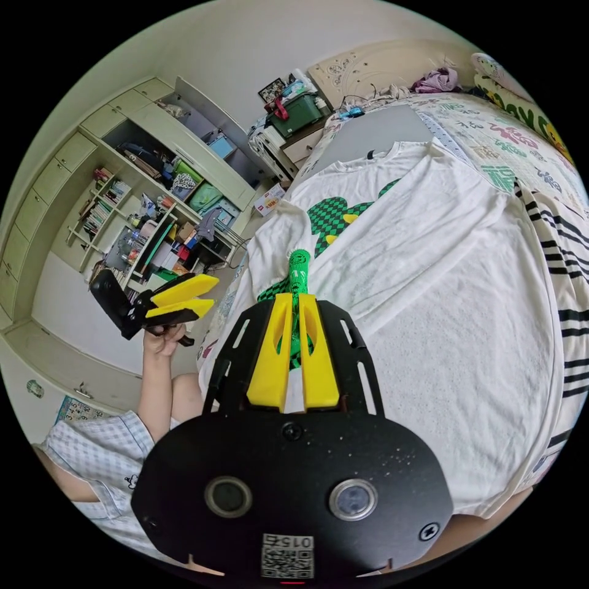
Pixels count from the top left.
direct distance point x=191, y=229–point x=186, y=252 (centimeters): 42
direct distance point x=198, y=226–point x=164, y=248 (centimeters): 91
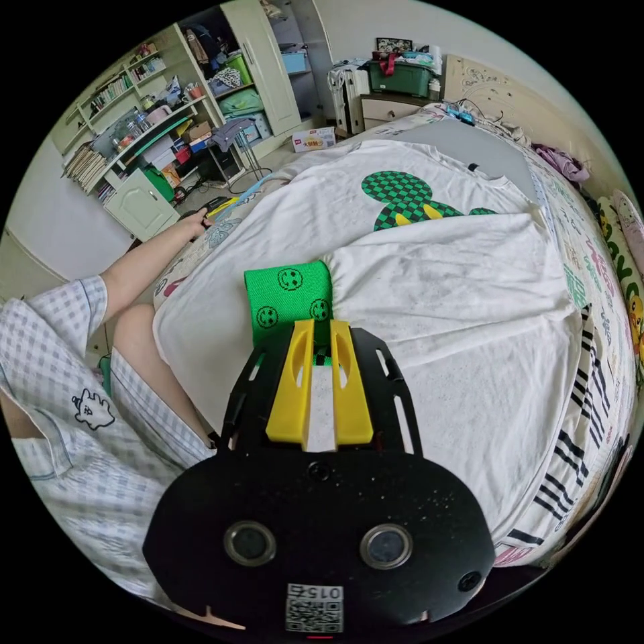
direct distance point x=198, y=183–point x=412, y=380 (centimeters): 306
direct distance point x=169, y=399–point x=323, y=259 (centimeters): 43
